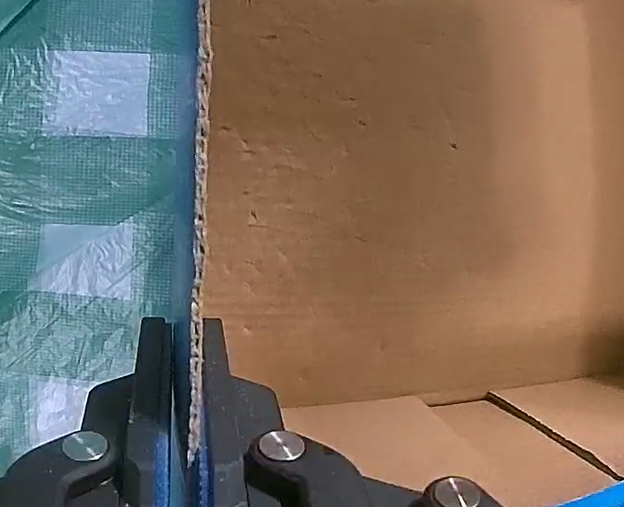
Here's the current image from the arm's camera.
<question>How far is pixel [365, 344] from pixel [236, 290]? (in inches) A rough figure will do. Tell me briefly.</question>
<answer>Roughly 2 in.</answer>
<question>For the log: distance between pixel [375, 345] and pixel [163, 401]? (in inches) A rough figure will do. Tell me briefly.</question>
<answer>Roughly 5 in in a straight line.</answer>
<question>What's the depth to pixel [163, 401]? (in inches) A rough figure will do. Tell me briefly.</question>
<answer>Approximately 4 in.</answer>
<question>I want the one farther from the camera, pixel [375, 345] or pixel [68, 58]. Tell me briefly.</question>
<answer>Pixel [375, 345] sits farther back.</answer>
